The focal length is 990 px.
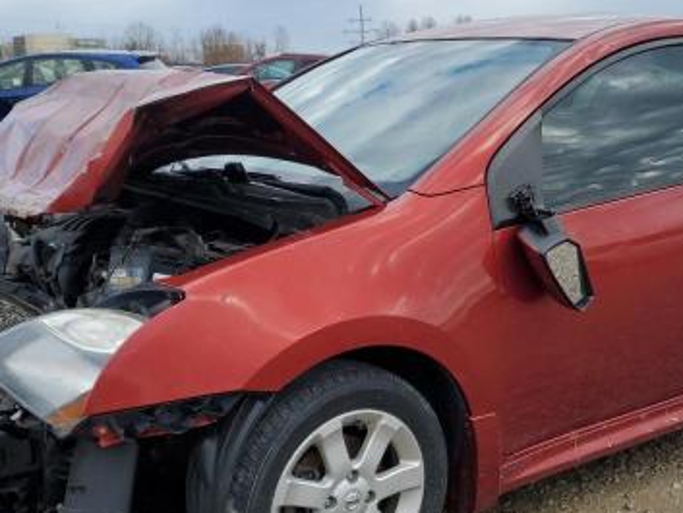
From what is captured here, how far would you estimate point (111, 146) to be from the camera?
2.82 m

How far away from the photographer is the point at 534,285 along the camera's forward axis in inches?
114

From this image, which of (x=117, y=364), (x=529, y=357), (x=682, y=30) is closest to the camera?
(x=117, y=364)

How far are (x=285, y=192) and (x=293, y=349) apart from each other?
80 cm

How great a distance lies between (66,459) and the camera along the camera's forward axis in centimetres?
259

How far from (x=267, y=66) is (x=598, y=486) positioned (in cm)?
1601

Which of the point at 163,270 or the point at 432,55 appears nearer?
the point at 163,270

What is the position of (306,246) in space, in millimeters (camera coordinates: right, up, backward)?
(-91, 25, -2677)

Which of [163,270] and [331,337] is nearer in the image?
[331,337]

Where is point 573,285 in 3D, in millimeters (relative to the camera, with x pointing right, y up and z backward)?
(680, -84, -2855)

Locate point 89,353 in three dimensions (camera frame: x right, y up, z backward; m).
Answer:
(-0.60, -0.23, -2.46)

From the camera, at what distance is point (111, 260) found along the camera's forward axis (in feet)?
10.5

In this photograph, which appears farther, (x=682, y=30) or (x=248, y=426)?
(x=682, y=30)

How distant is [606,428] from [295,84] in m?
1.97

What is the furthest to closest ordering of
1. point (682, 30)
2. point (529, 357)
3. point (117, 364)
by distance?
point (682, 30), point (529, 357), point (117, 364)

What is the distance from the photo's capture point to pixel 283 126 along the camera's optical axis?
2.83 metres

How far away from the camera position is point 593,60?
3207mm

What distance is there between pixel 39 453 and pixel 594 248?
1.70 metres

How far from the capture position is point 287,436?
8.27ft

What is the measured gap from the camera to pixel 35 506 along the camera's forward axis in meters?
2.71

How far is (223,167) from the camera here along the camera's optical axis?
11.4ft

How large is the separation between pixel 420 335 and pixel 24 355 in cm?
102

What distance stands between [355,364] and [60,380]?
2.43 ft
